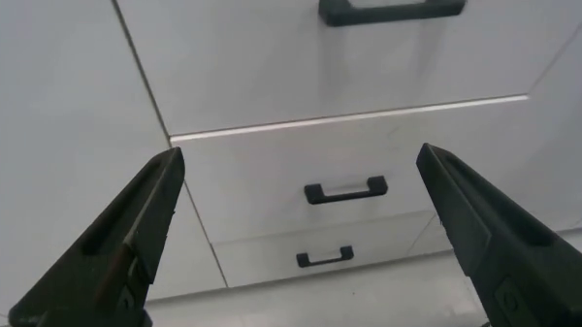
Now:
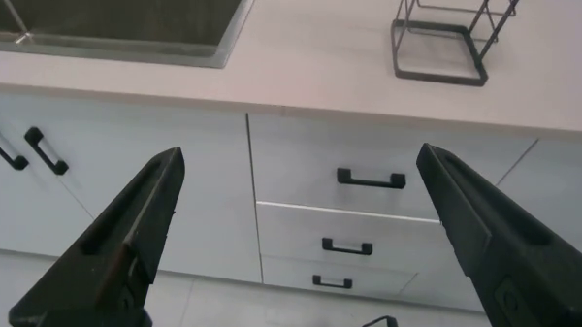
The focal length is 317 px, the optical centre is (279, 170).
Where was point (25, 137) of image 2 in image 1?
out of view
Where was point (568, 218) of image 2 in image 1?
out of view
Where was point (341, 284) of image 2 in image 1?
[338, 256]
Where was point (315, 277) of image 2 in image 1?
[301, 257]
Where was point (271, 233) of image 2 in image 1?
[221, 197]
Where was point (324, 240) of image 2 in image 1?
[308, 188]
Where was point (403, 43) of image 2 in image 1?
out of view
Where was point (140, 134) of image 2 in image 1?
out of view
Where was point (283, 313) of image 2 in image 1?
[267, 319]
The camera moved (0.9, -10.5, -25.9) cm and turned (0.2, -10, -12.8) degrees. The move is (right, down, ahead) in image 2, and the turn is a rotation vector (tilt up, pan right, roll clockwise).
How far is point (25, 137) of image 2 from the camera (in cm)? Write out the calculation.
Match in image 1: out of view, so can't triangulate
Estimated depth ≈ 46.5 cm
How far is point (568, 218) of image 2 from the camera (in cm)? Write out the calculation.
Match in image 1: out of view, so can't triangulate
Estimated depth ≈ 52.0 cm
